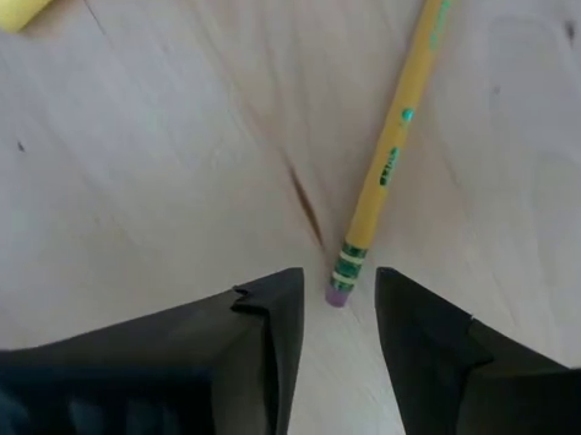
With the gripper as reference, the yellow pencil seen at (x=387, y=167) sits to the right.
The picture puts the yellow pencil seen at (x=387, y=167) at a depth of 11 cm.
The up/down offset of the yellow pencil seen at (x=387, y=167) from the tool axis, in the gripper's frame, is 3 cm up.
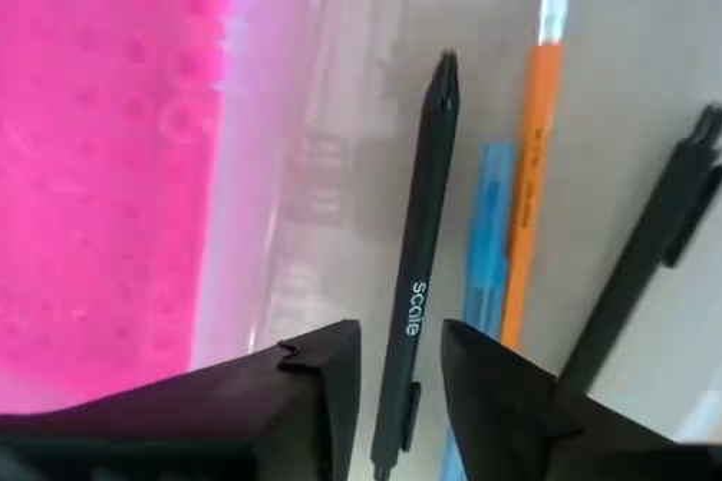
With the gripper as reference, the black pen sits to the right.
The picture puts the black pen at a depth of 14 cm.
